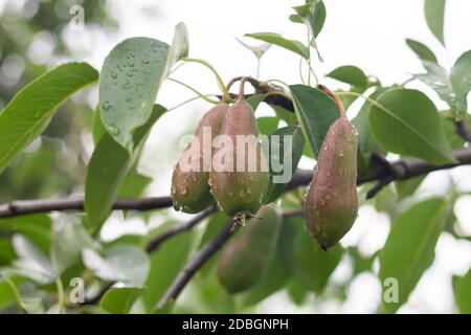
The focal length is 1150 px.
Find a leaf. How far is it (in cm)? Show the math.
Position in the image: (135, 83)
Edges: (109, 133), (179, 23)
Apparent size = sqrt((179 - 109)^2 + (133 - 23)^2) = 130 px
Real size: about 7.3 cm
Depth = focal length * real size / apparent size = 1150 * 7.3 / 130 = 64.6 cm
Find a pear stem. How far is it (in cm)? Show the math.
Position in the image: (334, 97)
Edges: (319, 84), (344, 114)
Apparent size = sqrt((344 - 319)^2 + (114 - 84)^2) = 39 px
Real size: about 2.4 cm
Depth = focal length * real size / apparent size = 1150 * 2.4 / 39 = 70.8 cm
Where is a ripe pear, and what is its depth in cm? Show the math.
Position in the image: (334, 185)
Edges: (324, 248), (343, 114)
Apparent size = sqrt((343 - 324)^2 + (248 - 114)^2) = 135 px
Real size: about 7.6 cm
Depth = focal length * real size / apparent size = 1150 * 7.6 / 135 = 64.7 cm
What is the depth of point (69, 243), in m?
0.965
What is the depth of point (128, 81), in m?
0.647
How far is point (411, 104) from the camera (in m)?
0.783
